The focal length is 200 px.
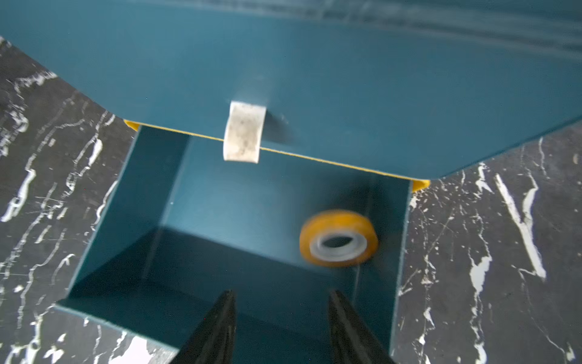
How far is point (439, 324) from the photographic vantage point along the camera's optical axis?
0.157m

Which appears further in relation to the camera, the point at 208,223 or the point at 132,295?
the point at 208,223

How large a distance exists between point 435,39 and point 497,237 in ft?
0.674

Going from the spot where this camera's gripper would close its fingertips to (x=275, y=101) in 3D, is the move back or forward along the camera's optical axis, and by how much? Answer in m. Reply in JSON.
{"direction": "back", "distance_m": 0.021}

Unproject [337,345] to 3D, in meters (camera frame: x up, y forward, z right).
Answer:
(-0.058, 0.078, 0.021)

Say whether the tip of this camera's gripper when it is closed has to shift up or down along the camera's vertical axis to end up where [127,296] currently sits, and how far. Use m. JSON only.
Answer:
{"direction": "down", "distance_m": 0.021}

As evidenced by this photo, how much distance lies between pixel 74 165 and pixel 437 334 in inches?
14.11

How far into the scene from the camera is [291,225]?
0.583ft

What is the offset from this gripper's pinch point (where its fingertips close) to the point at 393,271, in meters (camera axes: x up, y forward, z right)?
(0.004, 0.022, 0.064)

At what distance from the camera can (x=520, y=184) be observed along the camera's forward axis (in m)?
0.178

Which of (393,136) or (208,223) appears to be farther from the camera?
(208,223)

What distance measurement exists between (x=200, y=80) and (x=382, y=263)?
13.9 centimetres

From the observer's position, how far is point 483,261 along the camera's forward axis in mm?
166

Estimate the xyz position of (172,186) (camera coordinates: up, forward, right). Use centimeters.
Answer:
(-0.2, 18.9, -10.1)

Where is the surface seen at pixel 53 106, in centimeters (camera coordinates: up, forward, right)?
(8.2, 22.7, -25.5)

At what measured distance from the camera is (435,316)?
15.8 cm

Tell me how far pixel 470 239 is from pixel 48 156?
41.0 cm

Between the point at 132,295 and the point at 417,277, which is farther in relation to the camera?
the point at 417,277

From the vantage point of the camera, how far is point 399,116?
66 millimetres

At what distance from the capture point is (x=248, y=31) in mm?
52

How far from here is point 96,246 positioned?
12.7cm

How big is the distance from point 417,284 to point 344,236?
71mm

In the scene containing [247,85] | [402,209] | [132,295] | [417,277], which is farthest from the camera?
[417,277]

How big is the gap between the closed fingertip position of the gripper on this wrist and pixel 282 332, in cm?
7.8

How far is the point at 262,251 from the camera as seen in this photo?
0.175 m

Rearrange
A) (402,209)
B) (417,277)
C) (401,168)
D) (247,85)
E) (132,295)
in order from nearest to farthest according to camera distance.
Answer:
(247,85) < (401,168) < (402,209) < (132,295) < (417,277)

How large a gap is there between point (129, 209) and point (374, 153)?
16.4 centimetres
